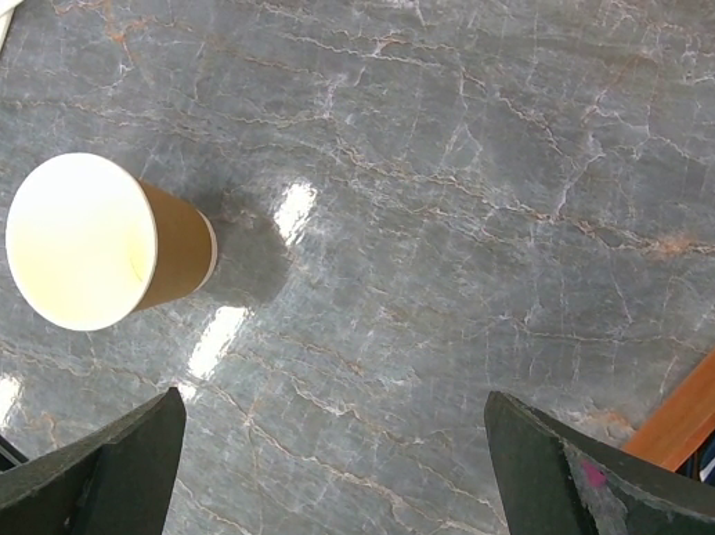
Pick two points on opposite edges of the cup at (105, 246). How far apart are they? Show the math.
Real span ≈ 8.5 cm
Opposite edges: (62, 326), (141, 183)
Span in the image = √((141 - 62)² + (326 - 183)²) = 163 px
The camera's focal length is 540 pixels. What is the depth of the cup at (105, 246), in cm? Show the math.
Distance from the camera = focal length × real span / span in the image = 540 × 8.5 / 163 = 28.2 cm
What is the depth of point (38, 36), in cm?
36.7
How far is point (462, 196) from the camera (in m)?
0.311
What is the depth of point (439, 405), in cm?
32.7
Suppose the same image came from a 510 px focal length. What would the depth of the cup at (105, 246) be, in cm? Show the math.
Distance from the camera = focal length × real span / span in the image = 510 × 8.5 / 163 = 26.6 cm
